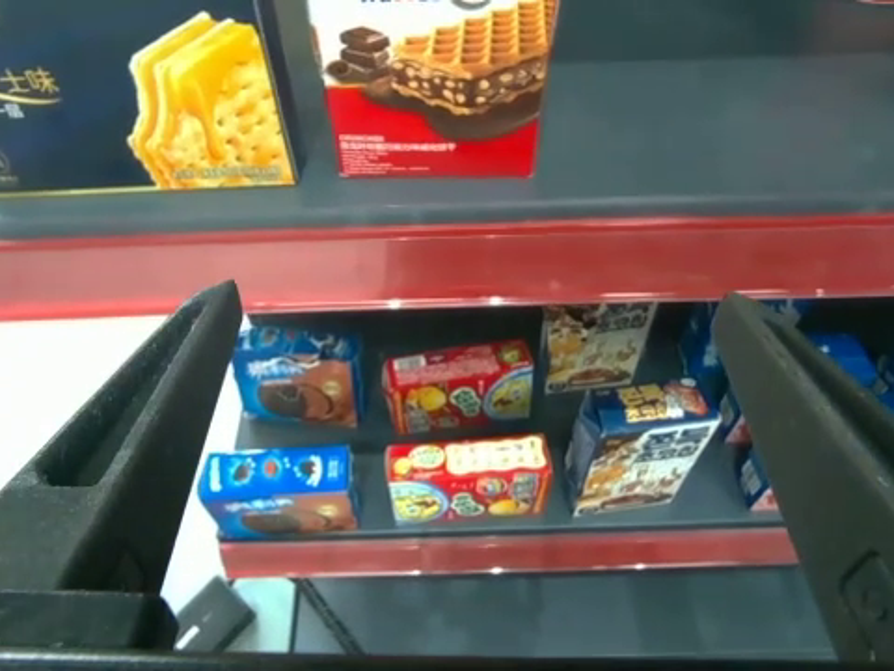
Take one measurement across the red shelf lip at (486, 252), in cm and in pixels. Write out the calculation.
True size ≈ 3.7 cm
Opposite edges: (485, 223), (488, 305)
Apparent size = √((488 − 485)² + (305 − 223)²) = 82 px
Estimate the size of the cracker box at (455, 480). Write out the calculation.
True size ≈ 13.3 cm
Opposite edges: (389, 485), (551, 473)
Apparent size = √((551 − 389)² + (485 − 473)²) = 162 px
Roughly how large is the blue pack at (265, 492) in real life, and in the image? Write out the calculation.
True size ≈ 12.3 cm
Opposite edges: (202, 499), (350, 484)
Apparent size = √((350 − 202)² + (499 − 484)²) = 149 px
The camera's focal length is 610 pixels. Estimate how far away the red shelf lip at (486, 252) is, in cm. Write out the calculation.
Distance = focal length × true size ÷ apparent size = 610 × 3.7 ÷ 82 = 27.5 cm
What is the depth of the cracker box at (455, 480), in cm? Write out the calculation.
Distance = focal length × true size ÷ apparent size = 610 × 13.3 ÷ 162 = 50.1 cm
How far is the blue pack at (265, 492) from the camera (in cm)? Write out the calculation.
Distance = focal length × true size ÷ apparent size = 610 × 12.3 ÷ 149 = 50.4 cm
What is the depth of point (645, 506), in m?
0.552
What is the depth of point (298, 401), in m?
0.600
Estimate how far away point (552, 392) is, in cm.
62.5
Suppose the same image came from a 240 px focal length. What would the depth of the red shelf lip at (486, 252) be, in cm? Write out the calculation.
Distance = focal length × true size ÷ apparent size = 240 × 3.7 ÷ 82 = 10.8 cm
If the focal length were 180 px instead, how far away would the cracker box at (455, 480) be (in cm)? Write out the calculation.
Distance = focal length × true size ÷ apparent size = 180 × 13.3 ÷ 162 = 14.8 cm
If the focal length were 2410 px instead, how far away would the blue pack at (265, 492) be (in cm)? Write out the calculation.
Distance = focal length × true size ÷ apparent size = 2410 × 12.3 ÷ 149 = 198.9 cm
